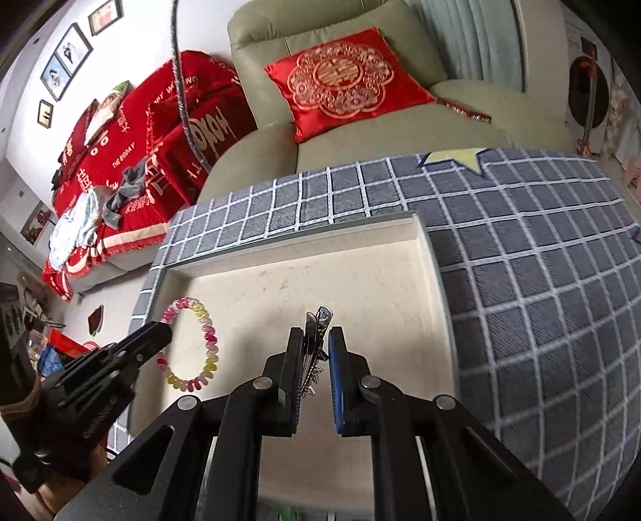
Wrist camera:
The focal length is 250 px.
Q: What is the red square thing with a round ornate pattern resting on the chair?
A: A cushion.
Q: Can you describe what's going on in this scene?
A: A gripper is holding a small shiny metal item over a shallow light-coloured tray on a table with a checked grey cloth, and a beaded bracelet hangs nearby at another gripper on the left. Behind the table is a living room with an armchair, a sofa draped in red patterned fabric and framed pictures on the wall.
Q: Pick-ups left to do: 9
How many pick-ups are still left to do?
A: There are 9 pick-ups left to do.
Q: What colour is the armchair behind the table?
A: The armchair is a pale green.
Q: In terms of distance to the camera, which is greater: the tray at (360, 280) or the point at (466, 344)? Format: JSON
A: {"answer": "tray at (360, 280)"}
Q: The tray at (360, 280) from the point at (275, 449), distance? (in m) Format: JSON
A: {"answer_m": 0.154}
